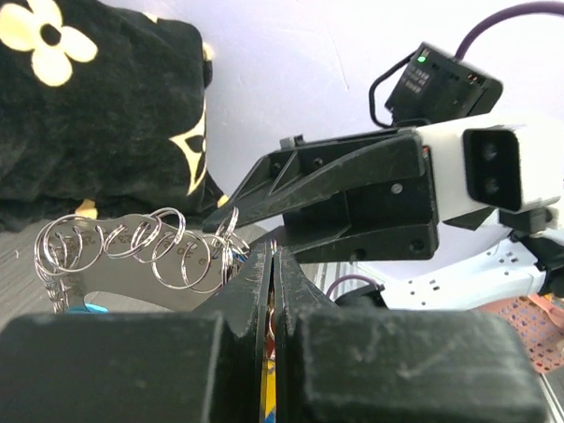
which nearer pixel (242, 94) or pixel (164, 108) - Pixel (164, 108).
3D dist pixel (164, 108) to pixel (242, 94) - 21.2 centimeters.
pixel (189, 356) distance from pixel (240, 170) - 75.3 centimeters.
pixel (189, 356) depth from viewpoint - 3.2 centimeters.
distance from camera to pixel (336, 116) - 68.8 centimeters.
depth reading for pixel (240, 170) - 77.4 centimeters.
